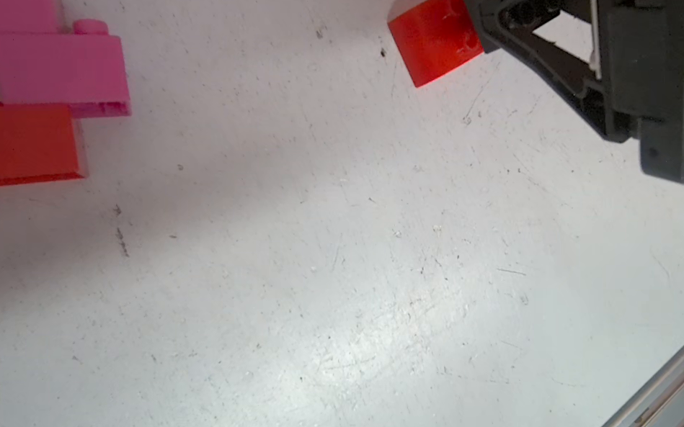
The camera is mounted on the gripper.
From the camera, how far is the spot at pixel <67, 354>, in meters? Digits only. 0.188
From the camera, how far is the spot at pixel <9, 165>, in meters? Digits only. 0.154
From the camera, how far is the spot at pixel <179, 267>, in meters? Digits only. 0.200
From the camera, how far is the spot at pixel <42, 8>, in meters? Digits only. 0.156
